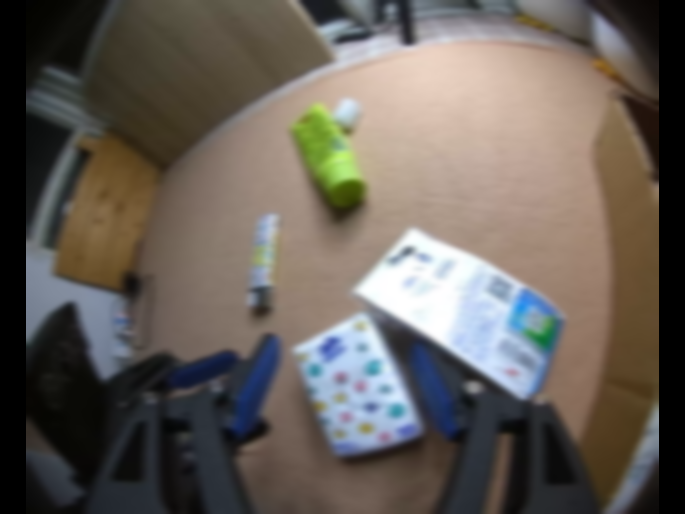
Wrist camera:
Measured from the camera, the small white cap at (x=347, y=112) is 7.3 inches away.
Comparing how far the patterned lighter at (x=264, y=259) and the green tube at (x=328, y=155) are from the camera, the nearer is the green tube.
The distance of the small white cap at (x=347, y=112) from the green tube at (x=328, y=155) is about 2.4 inches.
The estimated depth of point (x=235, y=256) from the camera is 9.2 inches.
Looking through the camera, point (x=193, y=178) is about 14.5 inches away.
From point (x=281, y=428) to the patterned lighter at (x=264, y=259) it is 5.5 inches.
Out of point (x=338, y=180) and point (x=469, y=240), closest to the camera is point (x=469, y=240).
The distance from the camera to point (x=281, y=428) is 6.4 inches.
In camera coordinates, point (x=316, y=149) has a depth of 7.5 inches.
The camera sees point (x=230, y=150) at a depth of 12.2 inches.
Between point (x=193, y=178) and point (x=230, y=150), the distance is 4.8 inches.
